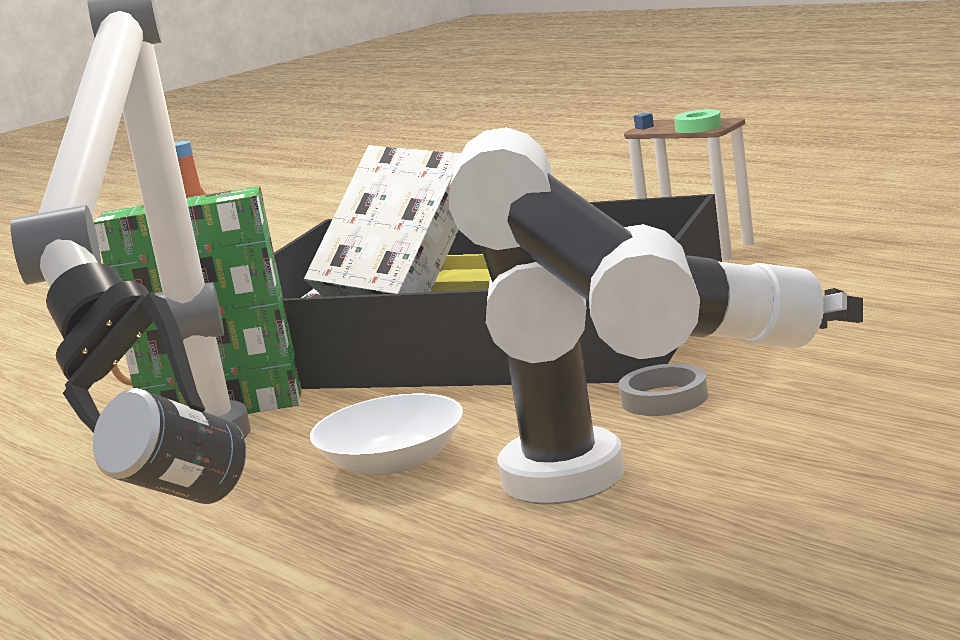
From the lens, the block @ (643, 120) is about 2.2 m away.
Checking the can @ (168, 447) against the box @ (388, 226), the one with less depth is the can.
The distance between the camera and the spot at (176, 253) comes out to 1.7 m.
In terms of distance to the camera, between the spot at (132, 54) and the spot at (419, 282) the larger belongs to the spot at (419, 282).
